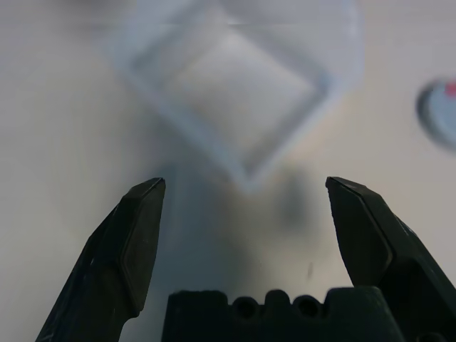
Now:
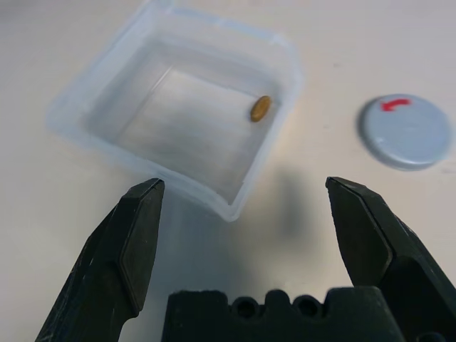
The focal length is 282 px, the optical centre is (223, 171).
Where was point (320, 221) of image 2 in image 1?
hidden
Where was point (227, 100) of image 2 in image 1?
[272, 69]
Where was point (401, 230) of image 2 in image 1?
on the gripper
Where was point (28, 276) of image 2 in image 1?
[71, 229]
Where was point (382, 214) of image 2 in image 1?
on the gripper
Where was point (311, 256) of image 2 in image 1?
hidden
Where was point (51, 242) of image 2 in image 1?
[92, 199]
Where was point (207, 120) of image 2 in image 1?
[251, 88]
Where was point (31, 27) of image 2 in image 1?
out of view
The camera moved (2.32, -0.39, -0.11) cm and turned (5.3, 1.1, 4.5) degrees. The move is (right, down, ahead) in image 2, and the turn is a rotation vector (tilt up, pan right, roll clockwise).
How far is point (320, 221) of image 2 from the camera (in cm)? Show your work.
In image 1: hidden, so can't triangulate
Depth ~ 16.2 cm
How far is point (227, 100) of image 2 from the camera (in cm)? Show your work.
In image 1: (272, 69)
Lens distortion: small
Without the rotation = (272, 69) rotated by (-5.3, -1.1, -4.5) degrees = (258, 95)
Disparity in x = 258 - 227 = 31 px
Pixels from centre = 258 - 223 = 35 px
Depth = (focal length * move right - pixels from centre * move ahead) / disparity = (282 * 2.32 - 35 * (-0.11)) / 31 = (654.24 - (-3.85)) / 31 = 658.09 / 31 = 21.2 cm
